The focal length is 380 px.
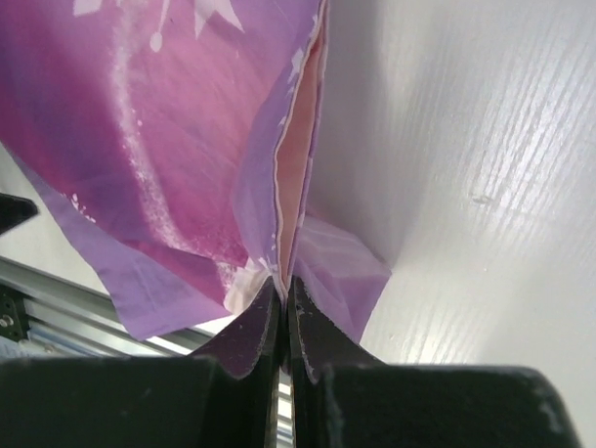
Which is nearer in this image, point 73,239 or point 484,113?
point 484,113

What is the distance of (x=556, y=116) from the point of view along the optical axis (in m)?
0.184

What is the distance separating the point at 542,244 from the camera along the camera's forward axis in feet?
0.690

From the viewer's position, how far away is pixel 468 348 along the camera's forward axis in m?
0.253

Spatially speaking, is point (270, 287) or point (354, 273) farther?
point (354, 273)

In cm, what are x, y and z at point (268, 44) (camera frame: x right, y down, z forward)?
(-1.6, -9.3, 19.9)

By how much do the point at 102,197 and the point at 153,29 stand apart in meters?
0.125

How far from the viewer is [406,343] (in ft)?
0.874

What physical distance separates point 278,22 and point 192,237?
147 mm

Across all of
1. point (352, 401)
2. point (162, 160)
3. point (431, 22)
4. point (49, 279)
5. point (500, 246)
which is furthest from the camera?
point (49, 279)

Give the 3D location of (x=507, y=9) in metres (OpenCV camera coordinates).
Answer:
(0.094, -0.097, 0.172)

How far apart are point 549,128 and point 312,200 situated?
5.12 inches

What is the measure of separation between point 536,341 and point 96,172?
0.315 meters

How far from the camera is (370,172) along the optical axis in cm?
22.2

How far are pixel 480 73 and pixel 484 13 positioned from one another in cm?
2.6

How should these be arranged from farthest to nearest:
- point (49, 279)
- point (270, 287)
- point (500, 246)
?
1. point (49, 279)
2. point (500, 246)
3. point (270, 287)

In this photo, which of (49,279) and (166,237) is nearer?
(166,237)

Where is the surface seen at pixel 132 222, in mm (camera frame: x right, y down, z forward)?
(-120, -1, 276)

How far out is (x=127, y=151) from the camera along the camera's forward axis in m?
0.256

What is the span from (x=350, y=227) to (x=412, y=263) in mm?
45

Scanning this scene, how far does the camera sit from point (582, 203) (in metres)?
0.196

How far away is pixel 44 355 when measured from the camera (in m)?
0.424

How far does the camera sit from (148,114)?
0.790ft
